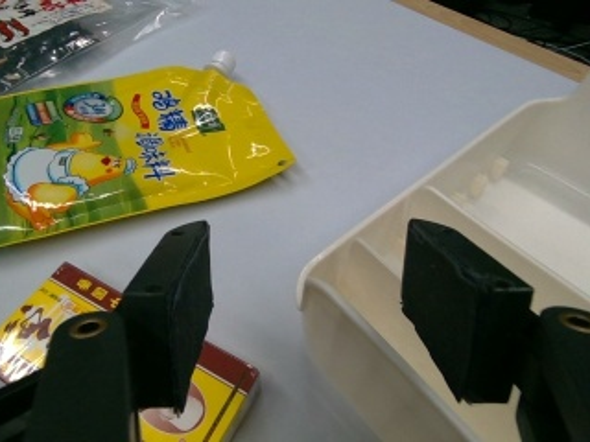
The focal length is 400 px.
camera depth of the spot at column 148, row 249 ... 24.1 cm
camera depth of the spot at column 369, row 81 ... 35.7 cm
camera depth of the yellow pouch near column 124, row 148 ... 27.1 cm
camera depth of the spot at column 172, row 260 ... 8.0 cm
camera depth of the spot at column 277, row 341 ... 20.9 cm
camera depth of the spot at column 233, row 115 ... 30.8 cm
